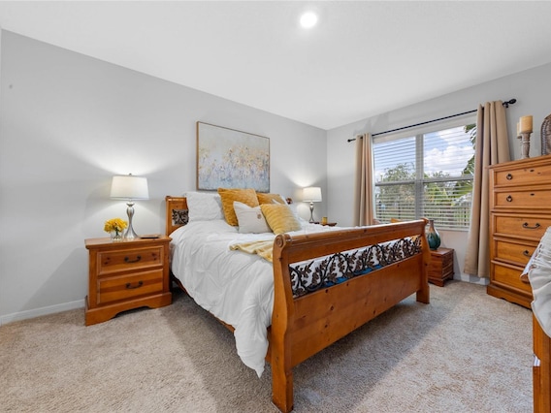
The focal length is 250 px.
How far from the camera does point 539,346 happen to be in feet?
1.90

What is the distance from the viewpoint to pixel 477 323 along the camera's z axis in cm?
202

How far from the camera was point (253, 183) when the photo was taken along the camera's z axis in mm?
3635

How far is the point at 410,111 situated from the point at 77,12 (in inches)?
154

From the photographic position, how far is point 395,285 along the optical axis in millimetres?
2017

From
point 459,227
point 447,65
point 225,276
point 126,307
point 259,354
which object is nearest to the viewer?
point 259,354

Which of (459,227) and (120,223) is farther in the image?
(459,227)

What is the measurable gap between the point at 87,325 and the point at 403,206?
4051 millimetres

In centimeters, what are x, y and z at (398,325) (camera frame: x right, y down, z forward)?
(100, 96, 200)

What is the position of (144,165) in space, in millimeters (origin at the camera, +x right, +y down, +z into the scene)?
(-1462, -460, 2786)

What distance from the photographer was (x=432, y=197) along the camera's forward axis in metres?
3.51

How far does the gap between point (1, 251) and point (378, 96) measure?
432 centimetres

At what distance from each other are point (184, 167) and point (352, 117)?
9.26 ft

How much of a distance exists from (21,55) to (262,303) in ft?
9.73

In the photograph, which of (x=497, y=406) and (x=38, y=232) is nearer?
(x=497, y=406)

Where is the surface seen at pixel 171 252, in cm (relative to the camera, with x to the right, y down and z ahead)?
(-110, 49, 265)

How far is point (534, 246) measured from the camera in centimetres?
220

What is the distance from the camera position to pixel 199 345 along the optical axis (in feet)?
5.78

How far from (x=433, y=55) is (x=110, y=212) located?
3615mm

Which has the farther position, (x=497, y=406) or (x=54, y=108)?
(x=54, y=108)

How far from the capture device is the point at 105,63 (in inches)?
101

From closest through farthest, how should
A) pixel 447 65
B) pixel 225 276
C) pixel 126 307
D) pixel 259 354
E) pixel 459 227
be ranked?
pixel 259 354 → pixel 225 276 → pixel 126 307 → pixel 447 65 → pixel 459 227

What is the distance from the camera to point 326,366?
4.94 feet
